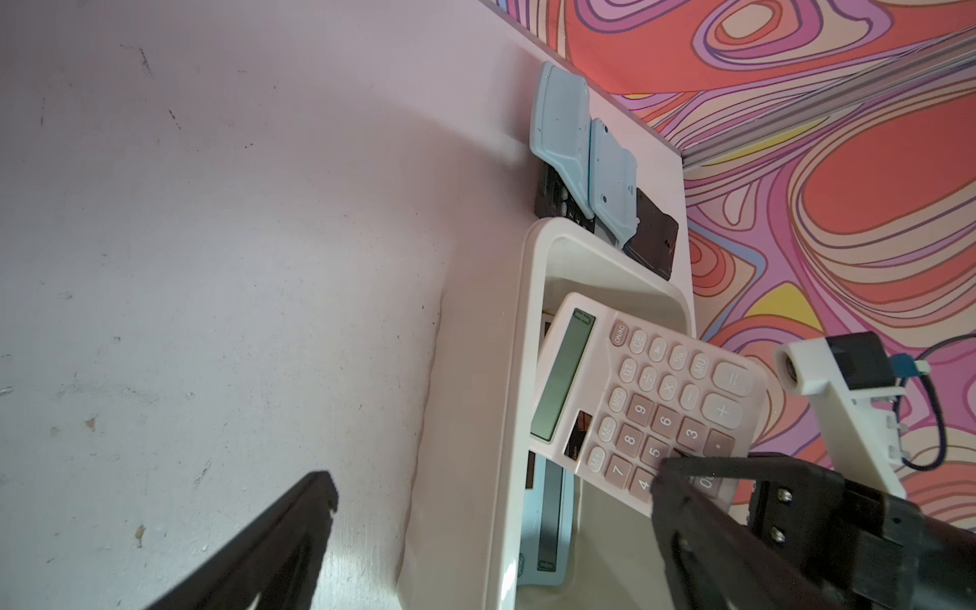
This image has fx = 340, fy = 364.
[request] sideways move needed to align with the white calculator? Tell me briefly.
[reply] Roughly 11.2 cm to the right for the white calculator.
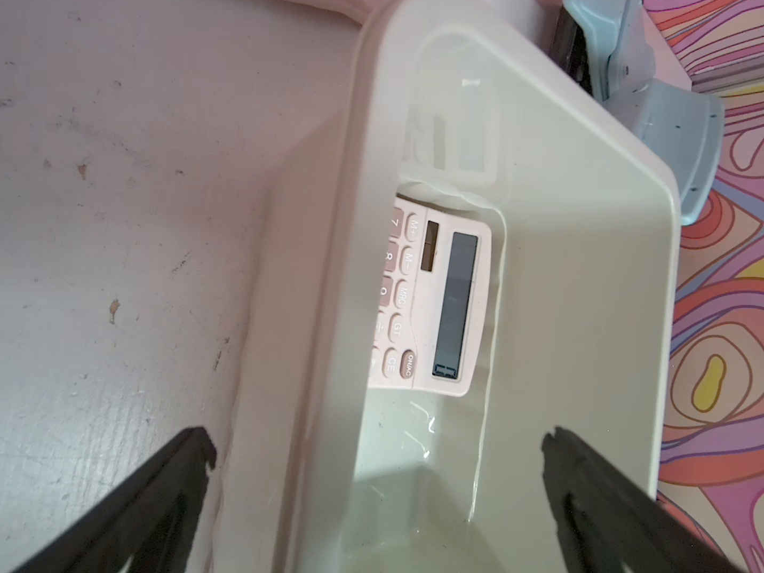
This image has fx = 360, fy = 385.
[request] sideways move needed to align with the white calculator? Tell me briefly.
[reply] Roughly 4.1 cm to the right for the white calculator.
